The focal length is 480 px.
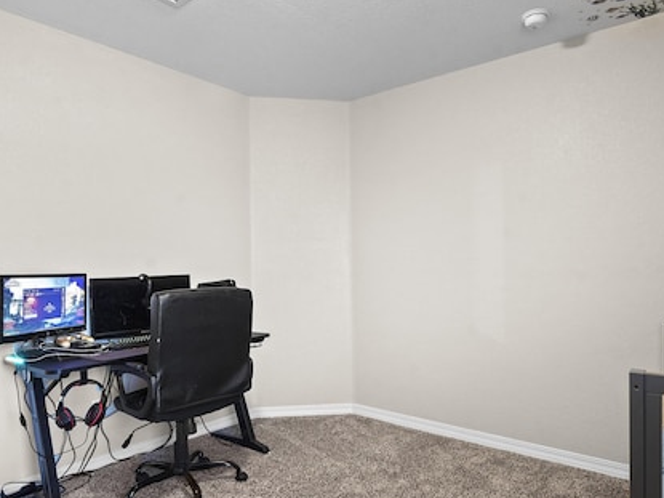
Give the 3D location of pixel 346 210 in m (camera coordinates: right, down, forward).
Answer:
(0.13, -0.30, 3.78)

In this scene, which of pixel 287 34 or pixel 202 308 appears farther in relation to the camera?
pixel 287 34

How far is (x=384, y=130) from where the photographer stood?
359cm

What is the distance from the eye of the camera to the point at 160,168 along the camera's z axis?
3225 millimetres

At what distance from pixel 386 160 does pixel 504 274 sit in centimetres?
125

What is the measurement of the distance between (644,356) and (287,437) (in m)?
2.23

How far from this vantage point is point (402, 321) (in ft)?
11.3

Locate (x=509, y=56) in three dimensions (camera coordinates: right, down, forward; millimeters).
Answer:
(1112, -1191, 2930)

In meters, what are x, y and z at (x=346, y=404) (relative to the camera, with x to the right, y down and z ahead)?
(0.12, 1.23, 3.71)

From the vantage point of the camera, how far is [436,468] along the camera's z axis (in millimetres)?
2620

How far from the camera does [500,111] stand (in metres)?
2.98

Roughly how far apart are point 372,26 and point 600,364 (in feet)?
7.37

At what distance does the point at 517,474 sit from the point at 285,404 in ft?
5.94

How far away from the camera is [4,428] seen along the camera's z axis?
2.53 m

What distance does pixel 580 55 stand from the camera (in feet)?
8.72

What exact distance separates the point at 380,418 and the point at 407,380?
39cm

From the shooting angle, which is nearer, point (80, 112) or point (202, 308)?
point (202, 308)

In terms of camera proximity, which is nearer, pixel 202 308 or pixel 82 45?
pixel 202 308

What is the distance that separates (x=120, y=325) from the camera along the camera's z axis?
2840 millimetres

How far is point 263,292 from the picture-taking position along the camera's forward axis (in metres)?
3.70

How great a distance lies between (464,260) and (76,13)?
2556 mm
